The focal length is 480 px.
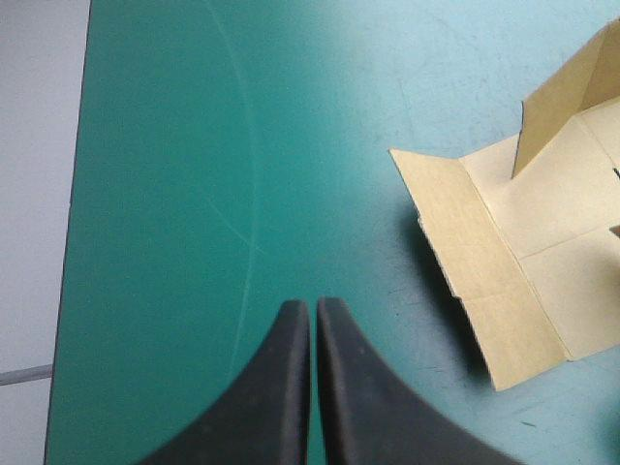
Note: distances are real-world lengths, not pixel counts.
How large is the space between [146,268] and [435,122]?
0.29m

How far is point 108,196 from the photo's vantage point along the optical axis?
475mm

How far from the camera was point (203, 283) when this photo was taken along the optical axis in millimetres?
420

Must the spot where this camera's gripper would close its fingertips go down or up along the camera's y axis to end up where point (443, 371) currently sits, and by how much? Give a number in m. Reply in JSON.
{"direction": "down", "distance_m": 0.090}

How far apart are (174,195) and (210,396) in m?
0.19

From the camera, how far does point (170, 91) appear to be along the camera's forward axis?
0.51m

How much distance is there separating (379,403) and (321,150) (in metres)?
0.38

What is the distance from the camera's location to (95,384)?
0.41 meters

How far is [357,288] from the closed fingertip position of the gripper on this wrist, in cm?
27.8

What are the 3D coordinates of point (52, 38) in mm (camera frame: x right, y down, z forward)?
(-302, -203, 577)

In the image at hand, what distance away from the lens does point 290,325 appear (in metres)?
0.10

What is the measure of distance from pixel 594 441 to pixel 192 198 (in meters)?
0.37

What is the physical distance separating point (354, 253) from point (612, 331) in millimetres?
193

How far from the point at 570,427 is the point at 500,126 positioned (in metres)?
0.24

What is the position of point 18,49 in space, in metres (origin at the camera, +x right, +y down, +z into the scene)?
(-0.344, -0.191, 0.580)

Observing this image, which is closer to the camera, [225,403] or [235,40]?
[225,403]

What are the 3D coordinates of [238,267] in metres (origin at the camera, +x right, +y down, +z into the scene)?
(-0.059, 0.052, 0.419)

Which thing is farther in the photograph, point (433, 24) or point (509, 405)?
point (433, 24)

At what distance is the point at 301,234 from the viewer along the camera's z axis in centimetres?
42.0

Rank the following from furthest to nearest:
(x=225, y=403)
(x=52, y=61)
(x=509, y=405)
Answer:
(x=52, y=61) → (x=509, y=405) → (x=225, y=403)

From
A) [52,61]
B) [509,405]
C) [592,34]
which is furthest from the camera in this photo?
[52,61]

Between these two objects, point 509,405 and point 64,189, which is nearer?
point 509,405

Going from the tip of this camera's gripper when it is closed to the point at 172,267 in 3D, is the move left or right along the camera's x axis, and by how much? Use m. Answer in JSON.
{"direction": "left", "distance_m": 0.121}

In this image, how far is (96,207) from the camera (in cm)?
47.2

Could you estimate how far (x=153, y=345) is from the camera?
0.41m

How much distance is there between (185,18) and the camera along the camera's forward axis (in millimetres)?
546

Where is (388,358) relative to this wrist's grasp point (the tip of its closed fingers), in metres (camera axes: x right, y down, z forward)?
(0.062, 0.084, 0.248)
